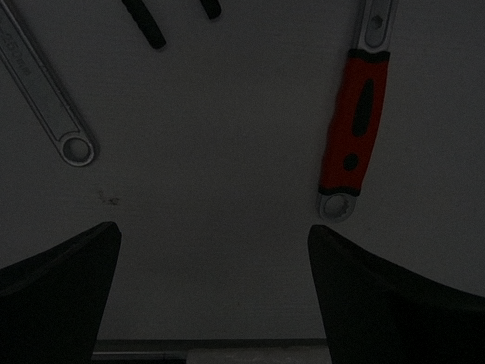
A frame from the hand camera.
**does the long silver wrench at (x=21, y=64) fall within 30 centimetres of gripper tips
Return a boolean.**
True

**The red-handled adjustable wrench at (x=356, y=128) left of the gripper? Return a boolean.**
False

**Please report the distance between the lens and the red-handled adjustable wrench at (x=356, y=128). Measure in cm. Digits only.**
26.0

